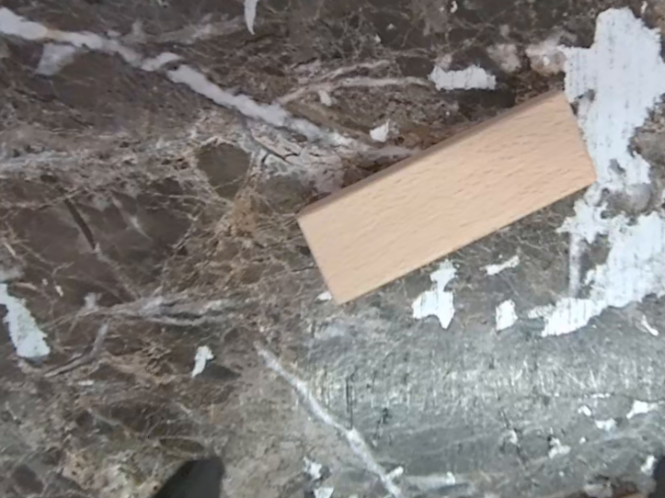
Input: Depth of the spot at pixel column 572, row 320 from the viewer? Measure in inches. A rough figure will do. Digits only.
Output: 8
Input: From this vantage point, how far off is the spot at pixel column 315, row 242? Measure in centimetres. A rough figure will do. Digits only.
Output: 19
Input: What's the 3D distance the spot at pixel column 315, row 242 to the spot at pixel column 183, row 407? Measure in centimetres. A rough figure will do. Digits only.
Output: 7
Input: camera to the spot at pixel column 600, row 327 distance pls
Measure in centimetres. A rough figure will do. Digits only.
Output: 21
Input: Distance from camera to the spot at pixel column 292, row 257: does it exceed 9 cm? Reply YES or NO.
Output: YES.
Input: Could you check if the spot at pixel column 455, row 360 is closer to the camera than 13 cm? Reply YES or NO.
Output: NO.
